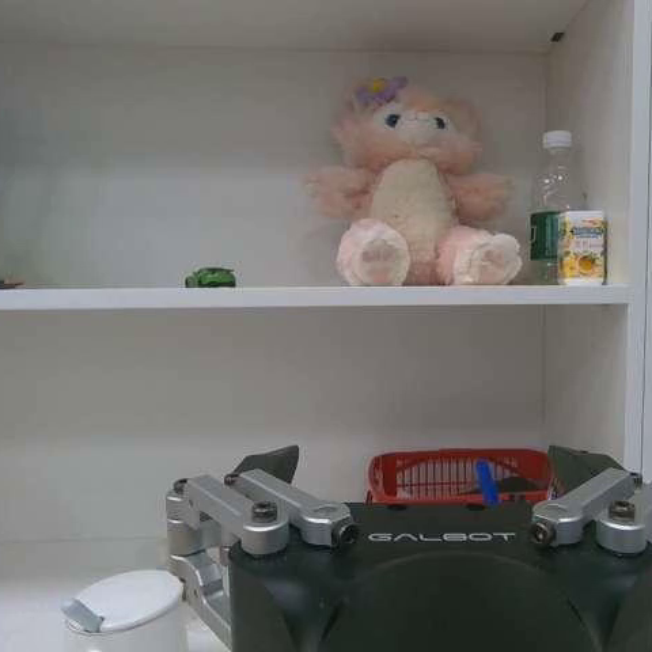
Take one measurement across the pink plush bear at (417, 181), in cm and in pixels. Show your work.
Real size ≈ 23.9 cm
Opposite edges: (309, 181), (508, 181)
Size in pixels = 508 − 309 = 199 px
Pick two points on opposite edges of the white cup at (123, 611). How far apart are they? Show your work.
Real size ≈ 8.5 cm
Opposite edges: (64, 611), (181, 611)
Size in pixels = 181 − 64 = 117 px
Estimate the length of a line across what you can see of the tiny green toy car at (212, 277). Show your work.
Real size ≈ 5.6 cm
Opposite edges: (186, 277), (234, 277)
Size in pixels = 234 − 186 = 48 px
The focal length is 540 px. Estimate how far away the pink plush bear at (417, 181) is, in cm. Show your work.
Distance from the camera = focal length × real size / size in pixels = 540 × 23.9 / 199 = 64.9 cm
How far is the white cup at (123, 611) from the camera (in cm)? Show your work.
Distance from the camera = focal length × real size / size in pixels = 540 × 8.5 / 117 = 39.2 cm
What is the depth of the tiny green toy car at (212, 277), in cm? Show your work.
Distance from the camera = focal length × real size / size in pixels = 540 × 5.6 / 48 = 63.0 cm
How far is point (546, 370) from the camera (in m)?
0.764
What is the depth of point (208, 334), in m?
0.740
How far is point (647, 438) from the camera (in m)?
0.543
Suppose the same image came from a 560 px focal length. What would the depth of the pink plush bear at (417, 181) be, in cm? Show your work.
Distance from the camera = focal length × real size / size in pixels = 560 × 23.9 / 199 = 67.3 cm
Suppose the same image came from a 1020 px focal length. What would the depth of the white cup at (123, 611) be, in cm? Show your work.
Distance from the camera = focal length × real size / size in pixels = 1020 × 8.5 / 117 = 74.1 cm
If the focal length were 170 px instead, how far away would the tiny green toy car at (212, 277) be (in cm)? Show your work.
Distance from the camera = focal length × real size / size in pixels = 170 × 5.6 / 48 = 19.8 cm
